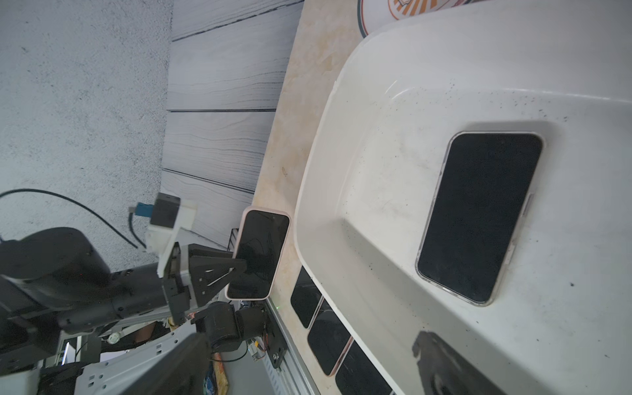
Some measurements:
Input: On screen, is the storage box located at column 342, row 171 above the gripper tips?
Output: Yes.
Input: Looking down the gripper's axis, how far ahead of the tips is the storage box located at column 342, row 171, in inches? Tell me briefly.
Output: 9.8 inches or so.
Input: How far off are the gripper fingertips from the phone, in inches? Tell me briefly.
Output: Something like 8.1 inches.
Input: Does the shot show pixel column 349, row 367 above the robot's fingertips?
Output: No.
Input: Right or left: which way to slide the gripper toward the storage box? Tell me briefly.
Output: I'd say right.
